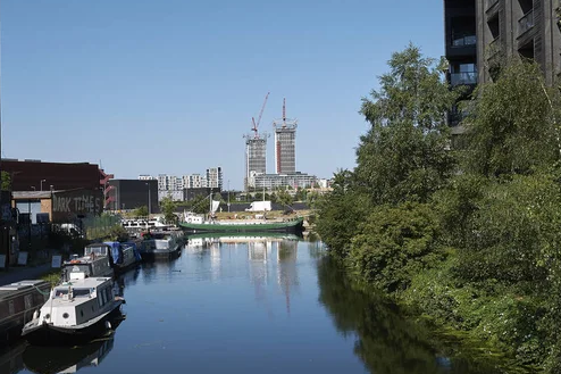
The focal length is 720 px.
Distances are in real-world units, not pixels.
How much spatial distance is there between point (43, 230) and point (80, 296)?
41323 millimetres

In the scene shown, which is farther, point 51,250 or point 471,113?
point 51,250

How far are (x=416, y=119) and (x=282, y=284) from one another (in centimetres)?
1810

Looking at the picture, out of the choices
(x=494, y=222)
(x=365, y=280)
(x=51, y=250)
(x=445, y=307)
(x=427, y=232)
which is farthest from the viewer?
(x=51, y=250)

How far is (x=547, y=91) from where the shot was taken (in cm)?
3002

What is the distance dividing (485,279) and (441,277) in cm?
608

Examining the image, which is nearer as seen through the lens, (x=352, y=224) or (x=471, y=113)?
(x=471, y=113)

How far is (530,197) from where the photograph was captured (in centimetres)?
2255

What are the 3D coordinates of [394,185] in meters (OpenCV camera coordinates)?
(8.14, -0.08, 51.07)

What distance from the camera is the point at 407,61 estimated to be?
53.8 meters

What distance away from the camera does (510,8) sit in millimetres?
46130

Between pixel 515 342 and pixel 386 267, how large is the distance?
2054 cm

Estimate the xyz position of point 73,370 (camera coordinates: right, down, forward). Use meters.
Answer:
(-9.01, 7.95, 30.95)

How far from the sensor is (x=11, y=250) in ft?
185

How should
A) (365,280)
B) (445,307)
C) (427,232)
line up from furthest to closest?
(365,280) → (427,232) → (445,307)

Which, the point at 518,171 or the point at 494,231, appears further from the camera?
the point at 518,171

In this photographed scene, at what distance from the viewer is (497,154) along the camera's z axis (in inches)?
1198

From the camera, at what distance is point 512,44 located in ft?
151

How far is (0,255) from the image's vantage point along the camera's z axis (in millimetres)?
52167

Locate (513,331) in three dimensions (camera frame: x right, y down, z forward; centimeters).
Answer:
(889, 549, 2722)

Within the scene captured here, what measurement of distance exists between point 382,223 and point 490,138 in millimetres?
16656

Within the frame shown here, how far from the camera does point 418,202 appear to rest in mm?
49006

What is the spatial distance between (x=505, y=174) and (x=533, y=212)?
37.8ft
